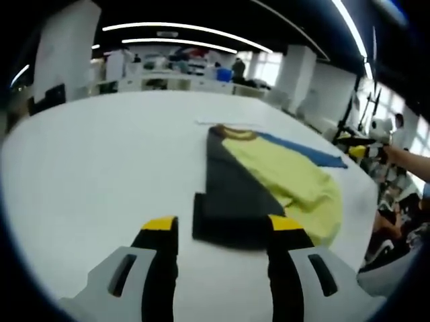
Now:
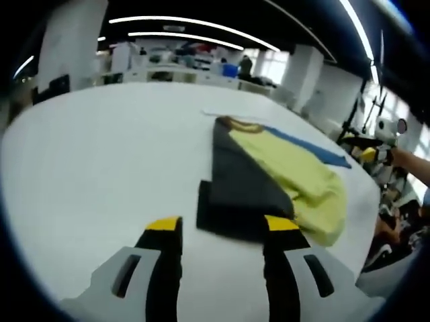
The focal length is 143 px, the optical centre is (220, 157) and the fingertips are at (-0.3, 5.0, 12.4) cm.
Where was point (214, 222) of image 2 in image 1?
[209, 233]
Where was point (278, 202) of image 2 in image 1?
[270, 211]
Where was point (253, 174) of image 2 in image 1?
[246, 183]
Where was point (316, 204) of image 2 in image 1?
[311, 210]
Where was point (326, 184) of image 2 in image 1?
[320, 188]
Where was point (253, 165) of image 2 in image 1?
[246, 174]
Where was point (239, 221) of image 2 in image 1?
[233, 231]
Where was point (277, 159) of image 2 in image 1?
[270, 167]
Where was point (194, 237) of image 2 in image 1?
[190, 246]
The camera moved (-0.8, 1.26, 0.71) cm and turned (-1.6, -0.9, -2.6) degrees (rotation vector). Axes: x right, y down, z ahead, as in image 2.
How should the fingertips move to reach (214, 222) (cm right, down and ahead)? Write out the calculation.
In image 1: (209, 233)
Lens distortion: small
Corrected for the turn = (209, 233) rotated by (1.6, 0.9, 2.6) degrees = (208, 227)
Shift in x = 208 − 214 = -6 px, too small to triangulate
Estimated depth ≈ 15.1 cm
Right of the camera ≈ -0.8 cm
Down from the camera ≈ 7.4 cm
Offset = (right, down, depth) − fingertips = (-0.8, 7.4, 15.1) − (-0.3, 5.0, 12.4) = (-0.5, 2.4, 2.7) cm
Between the fingers? no
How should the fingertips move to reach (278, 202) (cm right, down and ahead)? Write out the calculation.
In image 1: (270, 211)
Lens distortion: small
Corrected for the turn = (270, 211) rotated by (1.6, 0.9, 2.6) degrees = (270, 209)
Shift in x = 270 − 278 = -8 px, too small to triangulate
Estimated depth ≈ 16.4 cm
Right of the camera ≈ 7.3 cm
Down from the camera ≈ 5.6 cm
Offset = (right, down, depth) − fingertips = (7.3, 5.6, 16.4) − (-0.3, 5.0, 12.4) = (7.6, 0.6, 4.0) cm
Between the fingers? no
